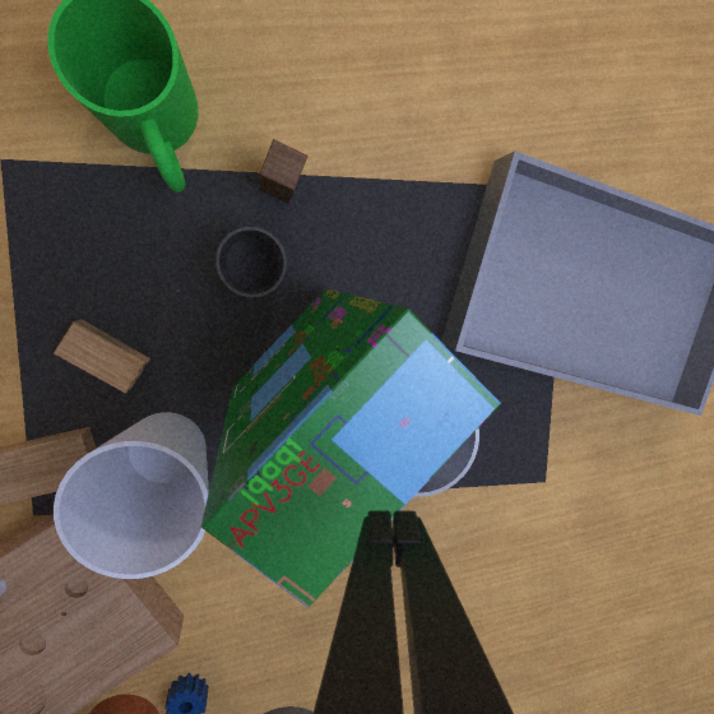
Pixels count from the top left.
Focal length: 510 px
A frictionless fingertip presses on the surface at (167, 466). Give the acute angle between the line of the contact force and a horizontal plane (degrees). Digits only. 90
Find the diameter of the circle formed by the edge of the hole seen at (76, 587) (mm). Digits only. 16
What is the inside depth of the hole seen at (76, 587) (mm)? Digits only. 6
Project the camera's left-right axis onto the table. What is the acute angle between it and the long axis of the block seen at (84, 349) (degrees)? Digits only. 34
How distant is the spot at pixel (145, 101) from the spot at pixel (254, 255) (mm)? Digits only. 129
